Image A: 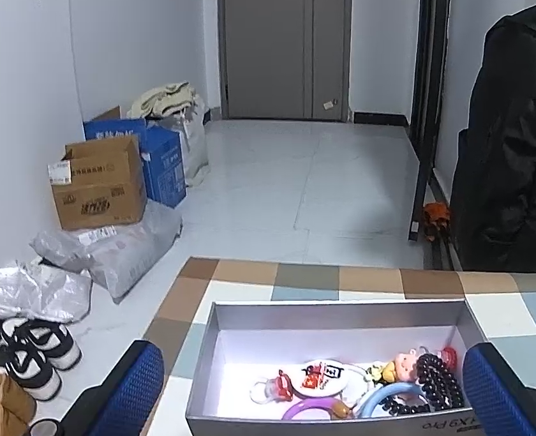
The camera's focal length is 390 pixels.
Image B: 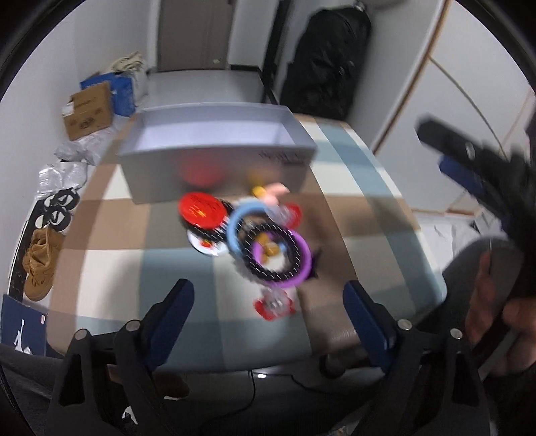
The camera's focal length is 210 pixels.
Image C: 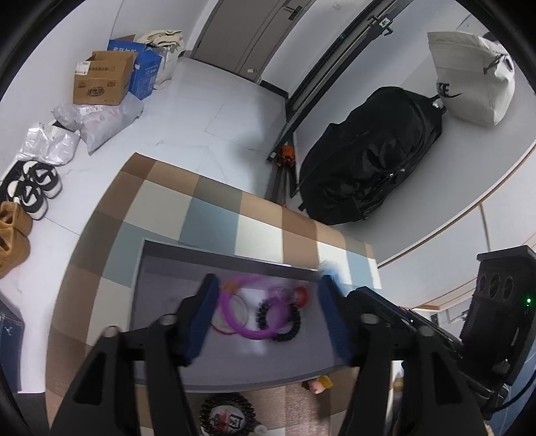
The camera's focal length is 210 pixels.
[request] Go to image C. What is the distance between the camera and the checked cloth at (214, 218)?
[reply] Approximately 23.7 cm
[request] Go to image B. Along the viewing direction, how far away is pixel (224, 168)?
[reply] Approximately 17.5 cm
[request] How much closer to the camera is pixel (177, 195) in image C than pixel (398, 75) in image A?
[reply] 207.3 cm
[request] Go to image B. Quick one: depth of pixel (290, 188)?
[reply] Approximately 21.7 cm
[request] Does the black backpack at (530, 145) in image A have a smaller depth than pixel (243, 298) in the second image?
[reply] Nope
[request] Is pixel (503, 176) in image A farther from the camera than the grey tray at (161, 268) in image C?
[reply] Yep
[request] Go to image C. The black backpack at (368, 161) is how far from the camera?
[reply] Approximately 40.4 cm
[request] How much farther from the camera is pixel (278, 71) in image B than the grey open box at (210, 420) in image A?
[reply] 93.5 cm
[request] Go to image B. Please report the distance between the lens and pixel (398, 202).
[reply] Approximately 26.1 cm
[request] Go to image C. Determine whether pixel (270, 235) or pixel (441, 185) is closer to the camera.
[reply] Pixel (270, 235)
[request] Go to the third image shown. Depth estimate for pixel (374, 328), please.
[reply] Approximately 6.7 cm
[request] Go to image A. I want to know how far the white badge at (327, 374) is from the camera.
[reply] Approximately 26.1 cm
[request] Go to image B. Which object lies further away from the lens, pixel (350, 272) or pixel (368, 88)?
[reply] Pixel (368, 88)
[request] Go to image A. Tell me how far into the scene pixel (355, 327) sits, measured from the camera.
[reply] Approximately 26.4 cm
